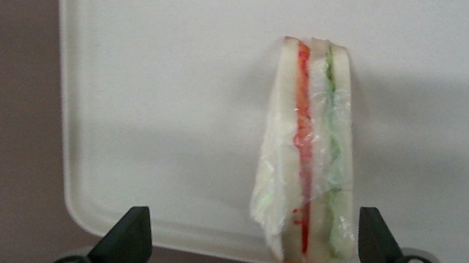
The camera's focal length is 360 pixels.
the tray @ (172, 57) lateral displacement from the gripper axis: 7.3 cm to the left
gripper tip distance to the sandwich @ (308, 167): 6.4 cm
the tray @ (172, 57) along-axis offset from the jaw tips: 12.1 cm
tool-frame up/down offset to the tray @ (172, 57): 6.5 cm up
